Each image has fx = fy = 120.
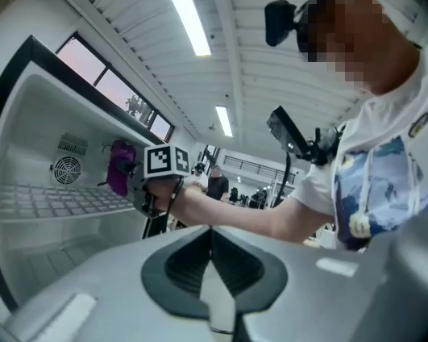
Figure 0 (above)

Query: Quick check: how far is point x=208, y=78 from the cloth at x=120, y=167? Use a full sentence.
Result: Taking depth into account, point x=208, y=78 and the cloth at x=120, y=167 are 7.0 ft apart.
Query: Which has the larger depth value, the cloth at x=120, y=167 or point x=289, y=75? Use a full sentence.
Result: Comparing point x=289, y=75 and the cloth at x=120, y=167, the more distant object is point x=289, y=75.
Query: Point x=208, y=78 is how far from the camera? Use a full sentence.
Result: From where the picture was taken, point x=208, y=78 is about 5.6 ft away.
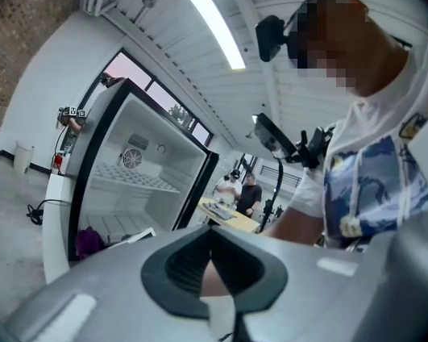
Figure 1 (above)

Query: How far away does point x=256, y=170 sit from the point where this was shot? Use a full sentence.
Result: The distance between the lens and point x=256, y=170 is 14.8 ft.
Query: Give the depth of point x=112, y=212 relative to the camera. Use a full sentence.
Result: The estimated depth of point x=112, y=212 from the camera is 1.3 ft.
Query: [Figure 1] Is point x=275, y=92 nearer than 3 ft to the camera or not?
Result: No.
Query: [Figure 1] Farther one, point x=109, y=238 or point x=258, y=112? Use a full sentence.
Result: When point x=109, y=238 and point x=258, y=112 are compared by camera distance, the farther is point x=258, y=112.
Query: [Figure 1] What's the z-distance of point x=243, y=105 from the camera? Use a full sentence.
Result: Point x=243, y=105 sits 7.7 ft from the camera.
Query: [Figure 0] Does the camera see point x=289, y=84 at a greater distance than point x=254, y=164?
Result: No.
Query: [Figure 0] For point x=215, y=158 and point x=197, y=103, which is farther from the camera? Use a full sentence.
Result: Of the two, point x=215, y=158 and point x=197, y=103, the farther is point x=215, y=158.
